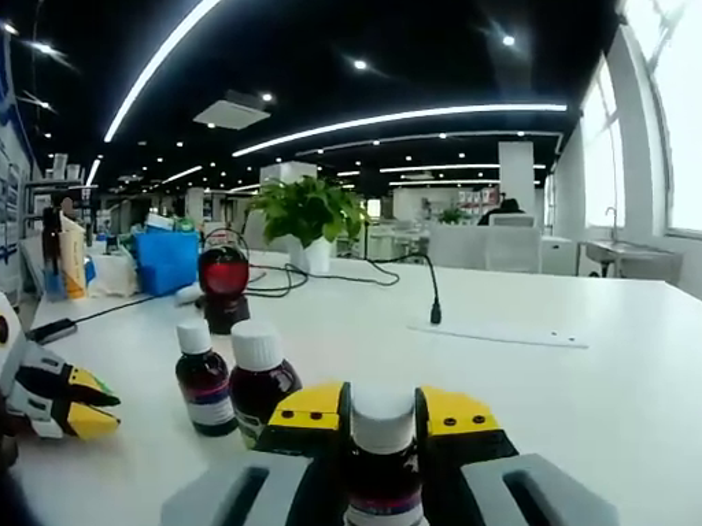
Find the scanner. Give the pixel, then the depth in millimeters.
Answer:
(224,282), 425 millimeters

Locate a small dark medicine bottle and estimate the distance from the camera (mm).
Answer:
(383, 482), 92 mm

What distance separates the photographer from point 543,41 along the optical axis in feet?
5.844

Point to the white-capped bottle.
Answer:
(203,378)

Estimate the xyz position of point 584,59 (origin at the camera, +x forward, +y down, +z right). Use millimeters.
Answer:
(1771, -2256, 2484)

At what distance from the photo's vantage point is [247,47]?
2373mm

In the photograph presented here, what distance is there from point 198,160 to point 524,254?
5.987 metres

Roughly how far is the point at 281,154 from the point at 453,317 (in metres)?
5.394

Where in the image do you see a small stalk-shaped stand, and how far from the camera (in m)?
[435,310], 0.462 m

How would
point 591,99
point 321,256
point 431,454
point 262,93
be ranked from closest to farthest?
point 431,454, point 321,256, point 591,99, point 262,93

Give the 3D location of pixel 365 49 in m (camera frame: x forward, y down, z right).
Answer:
(2.525, -2.310, 0.074)

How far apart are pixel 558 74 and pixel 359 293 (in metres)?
3.669

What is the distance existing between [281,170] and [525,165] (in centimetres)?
438.2

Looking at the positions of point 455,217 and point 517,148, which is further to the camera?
point 517,148

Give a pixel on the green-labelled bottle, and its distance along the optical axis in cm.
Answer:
[263,384], 15.2 cm

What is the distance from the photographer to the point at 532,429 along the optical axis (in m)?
0.189

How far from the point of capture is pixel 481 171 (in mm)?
4699

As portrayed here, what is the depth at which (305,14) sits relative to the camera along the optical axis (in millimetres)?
1943

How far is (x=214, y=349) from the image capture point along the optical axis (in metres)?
0.371

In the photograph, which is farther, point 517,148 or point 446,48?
point 517,148

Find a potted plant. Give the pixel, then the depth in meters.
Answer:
(306, 208), 0.850 meters

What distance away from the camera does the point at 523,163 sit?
4.370m

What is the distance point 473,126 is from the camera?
415.3cm
